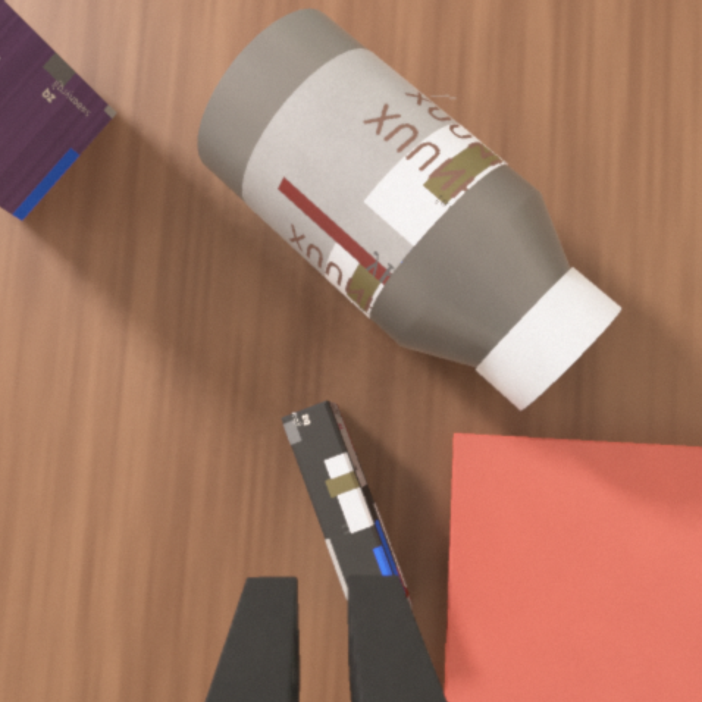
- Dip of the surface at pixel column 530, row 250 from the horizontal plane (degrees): 37°
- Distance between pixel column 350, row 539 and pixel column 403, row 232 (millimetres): 68 millimeters
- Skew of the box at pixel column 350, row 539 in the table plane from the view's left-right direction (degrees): 69°
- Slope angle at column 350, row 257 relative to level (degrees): 49°
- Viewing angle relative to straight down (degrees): 9°
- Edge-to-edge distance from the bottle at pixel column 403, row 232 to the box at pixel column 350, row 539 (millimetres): 20 millimeters
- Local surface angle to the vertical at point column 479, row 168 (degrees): 52°
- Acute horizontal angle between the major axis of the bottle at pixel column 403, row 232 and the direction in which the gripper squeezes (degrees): 45°
